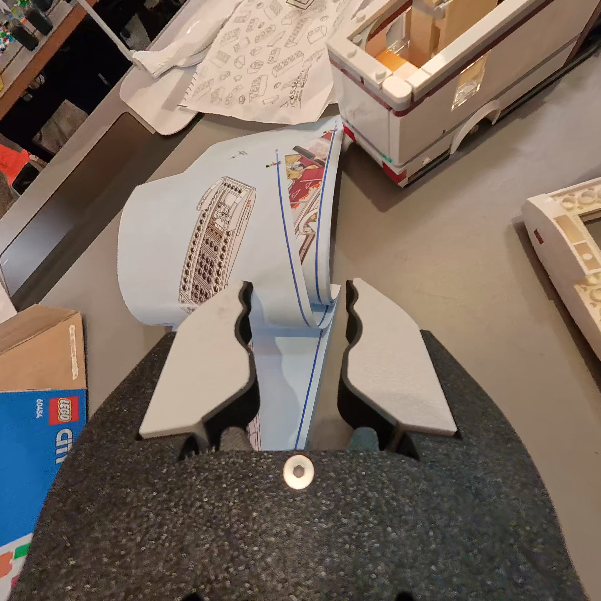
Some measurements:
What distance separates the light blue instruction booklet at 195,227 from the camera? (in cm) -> The light blue instruction booklet at 195,227 sits about 16.3 cm away.
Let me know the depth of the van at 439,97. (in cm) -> Maybe 12.2 cm.
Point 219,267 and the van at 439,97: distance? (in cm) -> Estimated: 14.3 cm.
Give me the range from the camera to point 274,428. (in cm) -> It's 15.7 cm away.
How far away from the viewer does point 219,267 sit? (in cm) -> That's 15.3 cm.
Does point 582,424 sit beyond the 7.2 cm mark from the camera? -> Yes.
